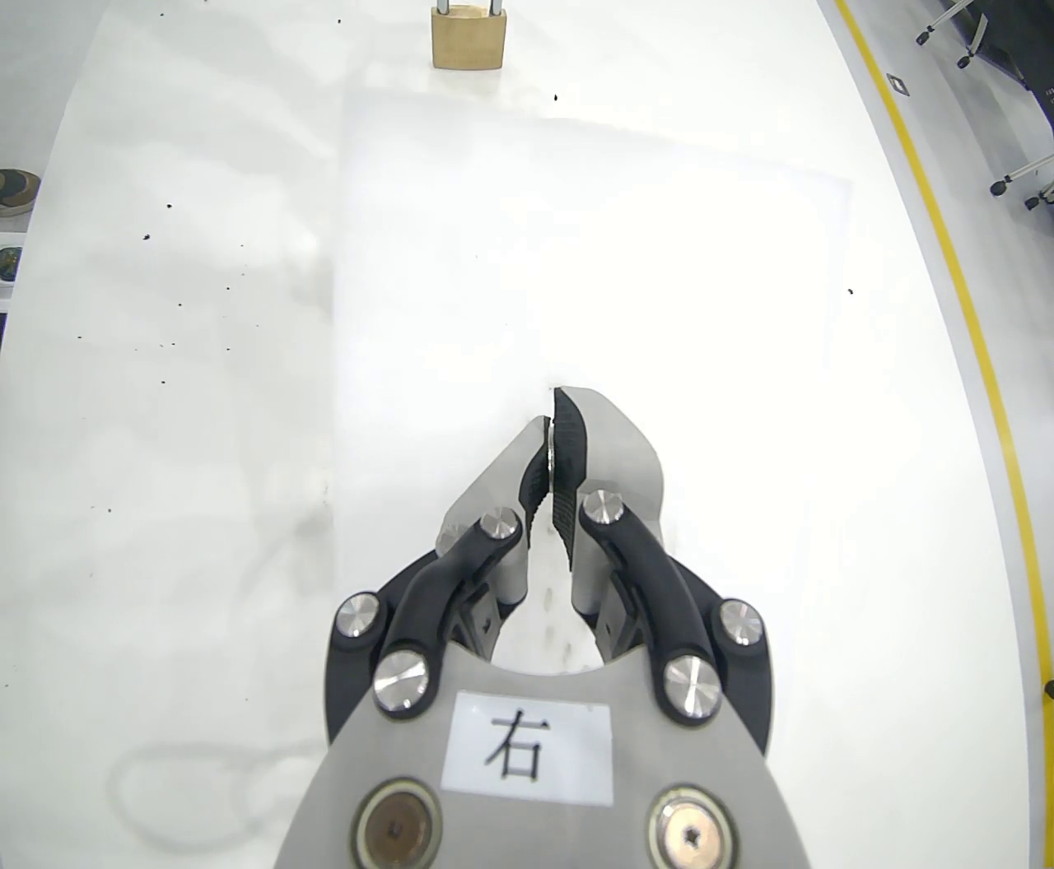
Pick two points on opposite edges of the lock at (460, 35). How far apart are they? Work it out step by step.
Actual size ≈ 4.5 cm
Edge pixels: (431, 35), (505, 35)
Size in pixels = 505 - 431 = 74 px
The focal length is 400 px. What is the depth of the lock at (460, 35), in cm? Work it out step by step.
Depth = focal length * actual size / size in pixels = 400 * 4.5 / 74 = 24.3 cm
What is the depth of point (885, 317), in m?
0.269
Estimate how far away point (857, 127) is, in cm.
31.4
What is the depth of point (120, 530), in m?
0.160
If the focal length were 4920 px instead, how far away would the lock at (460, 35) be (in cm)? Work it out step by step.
Depth = focal length * actual size / size in pixels = 4920 * 4.5 / 74 = 299.2 cm
